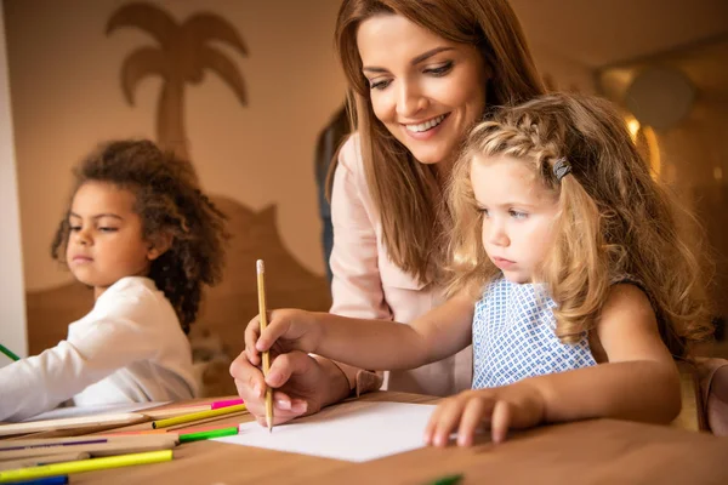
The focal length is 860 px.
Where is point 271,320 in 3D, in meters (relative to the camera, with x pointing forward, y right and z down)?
(1.03, -0.11, 0.09)

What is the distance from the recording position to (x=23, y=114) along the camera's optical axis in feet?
11.8

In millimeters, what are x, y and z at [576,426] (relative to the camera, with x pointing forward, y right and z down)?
(758, 187, 162)

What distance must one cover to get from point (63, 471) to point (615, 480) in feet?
1.55

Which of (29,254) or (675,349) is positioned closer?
(675,349)

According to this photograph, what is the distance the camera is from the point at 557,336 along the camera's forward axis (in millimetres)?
1033

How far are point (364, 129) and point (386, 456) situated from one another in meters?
0.80

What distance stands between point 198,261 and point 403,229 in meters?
0.71

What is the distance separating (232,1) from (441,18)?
334 centimetres

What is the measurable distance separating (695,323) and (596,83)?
418 centimetres

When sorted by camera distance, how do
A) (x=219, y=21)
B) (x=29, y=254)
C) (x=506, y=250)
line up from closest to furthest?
(x=506, y=250)
(x=29, y=254)
(x=219, y=21)

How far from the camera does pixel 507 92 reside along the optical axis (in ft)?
4.31

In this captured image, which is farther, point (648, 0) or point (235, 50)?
point (648, 0)

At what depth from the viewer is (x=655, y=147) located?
1357 millimetres

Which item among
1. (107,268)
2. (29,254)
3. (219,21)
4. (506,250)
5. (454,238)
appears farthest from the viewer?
(219,21)

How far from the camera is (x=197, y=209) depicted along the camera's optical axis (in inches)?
78.2

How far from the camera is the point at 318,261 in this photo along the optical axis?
181 inches

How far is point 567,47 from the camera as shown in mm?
5070

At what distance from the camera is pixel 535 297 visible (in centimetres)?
110

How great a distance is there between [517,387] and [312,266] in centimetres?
381

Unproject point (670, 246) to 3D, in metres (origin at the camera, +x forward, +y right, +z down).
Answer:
(1.11, 0.39, 0.01)

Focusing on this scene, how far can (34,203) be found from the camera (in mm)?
3596
